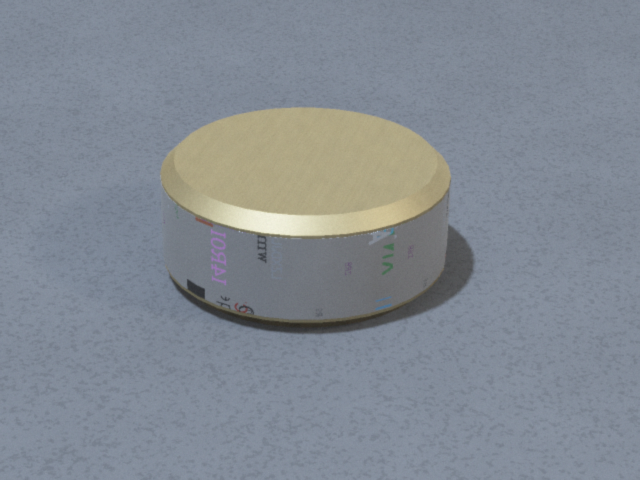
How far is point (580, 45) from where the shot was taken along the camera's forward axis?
0.607 m

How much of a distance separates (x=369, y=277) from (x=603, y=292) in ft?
0.248

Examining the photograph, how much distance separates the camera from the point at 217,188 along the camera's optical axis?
0.391 meters

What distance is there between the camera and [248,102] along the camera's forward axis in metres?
0.542

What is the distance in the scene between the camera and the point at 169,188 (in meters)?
0.399

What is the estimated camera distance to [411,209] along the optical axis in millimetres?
387

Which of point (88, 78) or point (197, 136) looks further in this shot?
point (88, 78)

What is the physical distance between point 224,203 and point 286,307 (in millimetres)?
33

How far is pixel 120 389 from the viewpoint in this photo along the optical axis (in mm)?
365

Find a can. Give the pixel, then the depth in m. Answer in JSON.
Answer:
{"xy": [305, 216], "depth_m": 0.377}

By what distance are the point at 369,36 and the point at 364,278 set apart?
0.248 meters

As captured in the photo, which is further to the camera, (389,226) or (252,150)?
(252,150)

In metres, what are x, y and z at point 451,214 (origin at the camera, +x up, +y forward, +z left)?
(0.008, 0.459, -0.043)

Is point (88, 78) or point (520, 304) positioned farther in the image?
point (88, 78)

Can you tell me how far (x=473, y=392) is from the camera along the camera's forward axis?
0.366m

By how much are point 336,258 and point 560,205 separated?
0.379ft

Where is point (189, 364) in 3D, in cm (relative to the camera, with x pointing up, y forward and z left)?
(-3.3, 37.6, 3.5)

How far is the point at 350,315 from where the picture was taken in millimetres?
389
